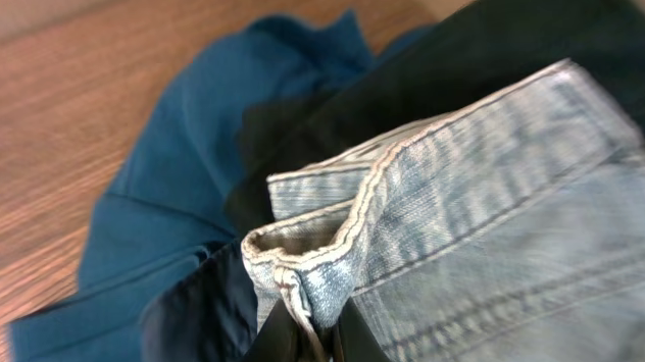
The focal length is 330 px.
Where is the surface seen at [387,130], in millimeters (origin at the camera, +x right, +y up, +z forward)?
(31, 24, 157)

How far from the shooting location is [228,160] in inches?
6.62

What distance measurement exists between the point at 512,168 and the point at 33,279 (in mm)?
219

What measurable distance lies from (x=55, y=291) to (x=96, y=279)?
2.4 centimetres

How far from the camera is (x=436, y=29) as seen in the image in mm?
167

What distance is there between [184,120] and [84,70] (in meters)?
0.088

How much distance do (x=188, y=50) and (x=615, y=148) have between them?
0.238 metres

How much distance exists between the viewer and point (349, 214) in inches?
4.20

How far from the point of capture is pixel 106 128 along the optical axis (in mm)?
194

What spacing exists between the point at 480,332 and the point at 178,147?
163 mm

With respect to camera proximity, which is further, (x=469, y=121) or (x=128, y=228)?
(x=128, y=228)

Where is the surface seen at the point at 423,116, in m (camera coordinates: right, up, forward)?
(0.049, 0.032, 0.163)

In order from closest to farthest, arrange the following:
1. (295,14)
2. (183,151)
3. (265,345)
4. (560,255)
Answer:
(265,345) < (560,255) < (183,151) < (295,14)

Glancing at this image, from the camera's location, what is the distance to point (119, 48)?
217 mm

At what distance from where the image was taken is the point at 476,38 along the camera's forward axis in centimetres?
16.4

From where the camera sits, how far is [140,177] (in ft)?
0.566

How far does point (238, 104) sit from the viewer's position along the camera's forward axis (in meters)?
0.172

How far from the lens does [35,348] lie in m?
0.141

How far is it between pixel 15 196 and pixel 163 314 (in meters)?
0.116

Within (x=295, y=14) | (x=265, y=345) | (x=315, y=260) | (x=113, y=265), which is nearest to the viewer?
(x=265, y=345)

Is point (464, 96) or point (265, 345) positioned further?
point (464, 96)

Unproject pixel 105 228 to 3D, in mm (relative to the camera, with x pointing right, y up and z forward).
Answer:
(-109, -24, 164)

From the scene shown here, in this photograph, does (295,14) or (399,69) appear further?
(295,14)
